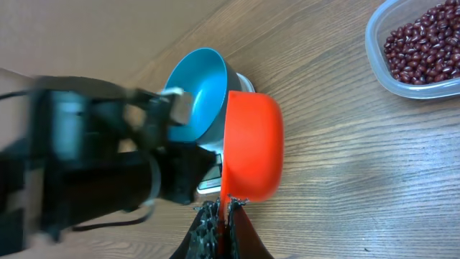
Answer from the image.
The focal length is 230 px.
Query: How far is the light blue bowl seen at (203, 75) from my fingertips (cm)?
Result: 38.0cm.
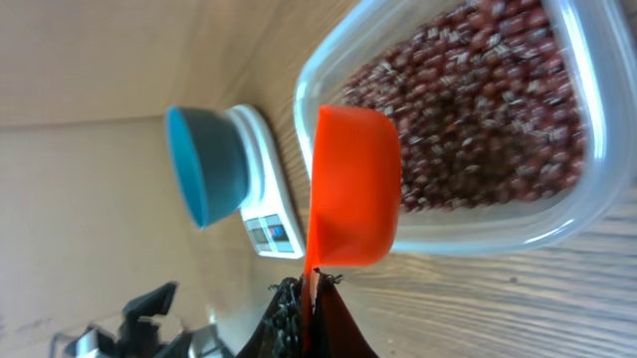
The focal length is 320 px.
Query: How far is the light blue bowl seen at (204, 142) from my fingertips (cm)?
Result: 30.8cm.
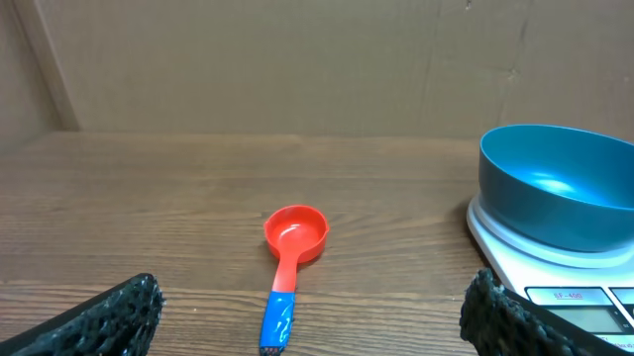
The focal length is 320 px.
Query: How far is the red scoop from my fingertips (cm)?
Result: 26.0cm.
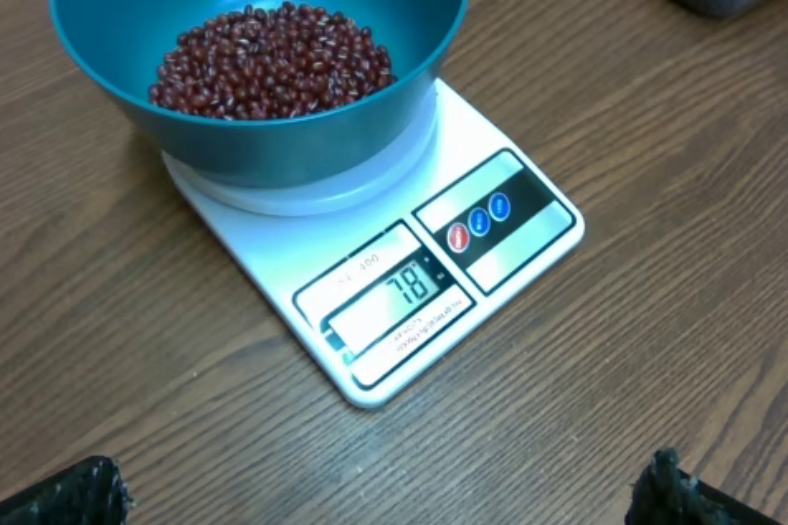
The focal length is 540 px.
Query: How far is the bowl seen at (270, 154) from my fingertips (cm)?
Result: 14.3cm.
